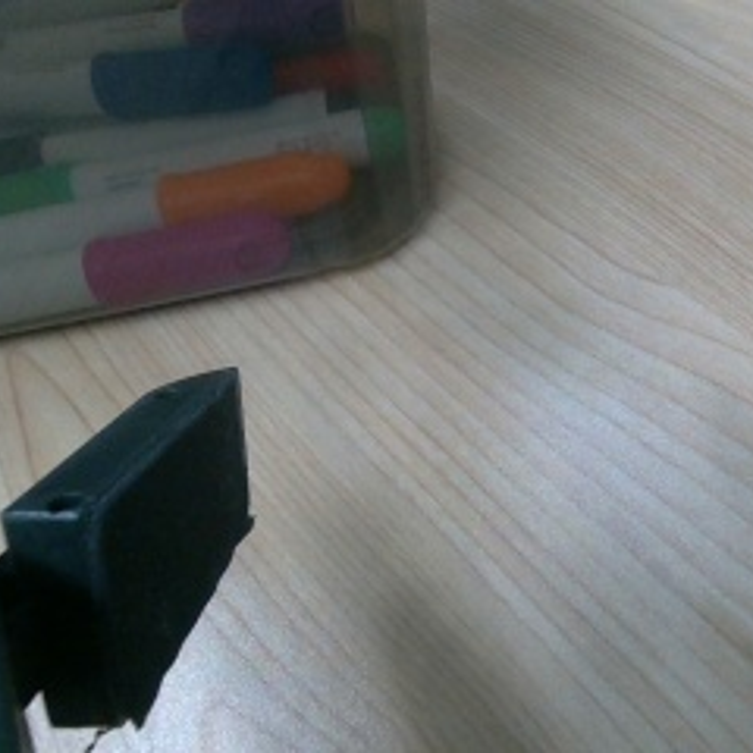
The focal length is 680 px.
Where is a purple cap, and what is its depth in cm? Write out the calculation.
Position in the image: (199, 258)
Opposite edges: (85, 279), (291, 239)
Size in the image = √((291 − 85)² + (279 − 239)²) = 210 px
True size ≈ 5.0 cm
Distance from the camera = focal length × true size ÷ size in the image = 680 × 5.0 ÷ 210 = 16.2 cm
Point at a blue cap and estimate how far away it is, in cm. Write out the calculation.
Position in the image: (174, 83)
Opposite edges: (180, 48), (185, 113)
Size in the image = √((185 − 180)² + (113 − 48)²) = 65 px
True size ≈ 1.7 cm
Distance from the camera = focal length × true size ÷ size in the image = 680 × 1.7 ÷ 65 = 17.8 cm
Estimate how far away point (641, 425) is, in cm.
14.2
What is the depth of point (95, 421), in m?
0.158
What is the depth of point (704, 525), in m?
0.129
